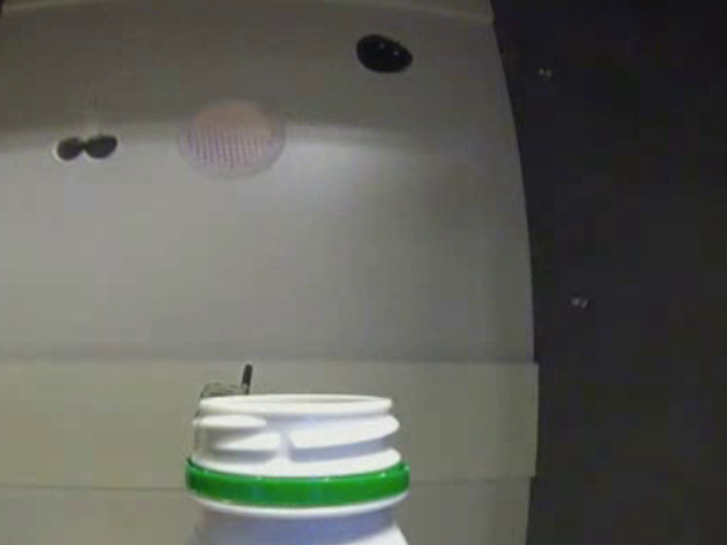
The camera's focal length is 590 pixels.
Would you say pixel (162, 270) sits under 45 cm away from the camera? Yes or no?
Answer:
Yes.
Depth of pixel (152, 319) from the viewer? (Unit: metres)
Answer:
0.285
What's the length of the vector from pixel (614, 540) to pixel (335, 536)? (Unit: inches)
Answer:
8.2
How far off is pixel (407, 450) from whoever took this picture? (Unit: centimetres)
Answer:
29.1
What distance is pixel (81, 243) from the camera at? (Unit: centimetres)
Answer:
28.6
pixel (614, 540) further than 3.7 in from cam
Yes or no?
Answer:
Yes.
